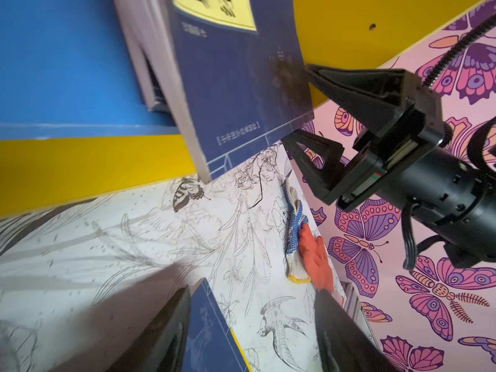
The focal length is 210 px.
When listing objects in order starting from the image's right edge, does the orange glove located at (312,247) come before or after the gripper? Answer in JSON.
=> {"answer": "before"}
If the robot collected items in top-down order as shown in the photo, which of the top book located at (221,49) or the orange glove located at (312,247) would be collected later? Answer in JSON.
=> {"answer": "the orange glove"}
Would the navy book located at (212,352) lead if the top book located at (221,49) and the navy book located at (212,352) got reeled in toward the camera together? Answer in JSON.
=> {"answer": "no"}
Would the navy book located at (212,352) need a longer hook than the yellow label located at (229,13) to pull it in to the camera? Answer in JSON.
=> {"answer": "yes"}
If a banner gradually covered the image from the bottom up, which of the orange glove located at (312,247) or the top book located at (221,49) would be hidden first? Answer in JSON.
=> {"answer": "the orange glove"}
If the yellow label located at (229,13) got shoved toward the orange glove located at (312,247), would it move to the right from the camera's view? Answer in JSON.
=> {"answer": "yes"}
